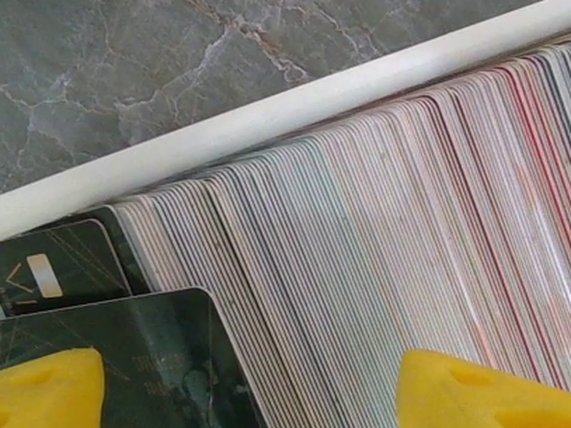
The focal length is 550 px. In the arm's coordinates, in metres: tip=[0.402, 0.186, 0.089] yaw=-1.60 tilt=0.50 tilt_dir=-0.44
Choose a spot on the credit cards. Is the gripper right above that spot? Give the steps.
Credit cards: at (470, 204)
Where the gripper would land: (238, 350)
Error right in the picture ≈ 0.050 m
Error up in the picture ≈ 0.028 m
Picture right, in the arm's axes = (cos(yaw), sin(yaw)) = (cos(-1.60), sin(-1.60)) = (-0.029, -1.000)
Picture up, in the arm's axes = (-sin(yaw), cos(yaw)) = (1.000, -0.029)
Move = error right × picture right + error up × picture up = 0.050 × (-0.029, -1.000) + 0.028 × (1.000, -0.029) = (0.027, -0.051) m
New position = tip + move = (0.402, 0.186) + (0.027, -0.051) = (0.429, 0.135) m
Distance to move = √(0.027² + (-0.051)²) = 0.058 m
Lined up (within 0.02 m)? 0.058 ≥ 0.02, so no
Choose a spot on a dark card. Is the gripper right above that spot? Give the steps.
Dark card: at (148, 371)
Where the gripper would land: (238, 350)
Error right in the picture ≈ -0.017 m
Error up in the picture ≈ -0.005 m
Picture right, in the arm's axes = (cos(yaw), sin(yaw)) = (cos(-1.60), sin(-1.60)) = (-0.029, -1.000)
Picture up, in the arm's axes = (-sin(yaw), cos(yaw)) = (1.000, -0.029)
Move = error right × picture right + error up × picture up = -0.017 × (-0.029, -1.000) + (-0.005) × (1.000, -0.029) = (-0.005, 0.017) m
New position = tip + move = (0.402, 0.186) + (-0.005, 0.017) = (0.397, 0.203) m
Distance to move = √((-0.005)² + 0.017²) = 0.018 m
Lined up (within 0.02 m)? 0.018 < 0.02, so yes
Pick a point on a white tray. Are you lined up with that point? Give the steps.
White tray: at (216, 139)
Where the gripper would land: (238, 350)
Error right in the picture ≈ -0.002 m
Error up in the picture ≈ 0.042 m
Picture right, in the arm's axes = (cos(yaw), sin(yaw)) = (cos(-1.60), sin(-1.60)) = (-0.029, -1.000)
Picture up, in the arm's axes = (-sin(yaw), cos(yaw)) = (1.000, -0.029)
Move = error right × picture right + error up × picture up = -0.002 × (-0.029, -1.000) + 0.042 × (1.000, -0.029) = (0.042, 0.001) m
New position = tip + move = (0.402, 0.186) + (0.042, 0.001) = (0.444, 0.187) m
Distance to move = √(0.042² + 0.001²) = 0.042 m
Lined up (within 0.02 m)? 0.042 ≥ 0.02, so no
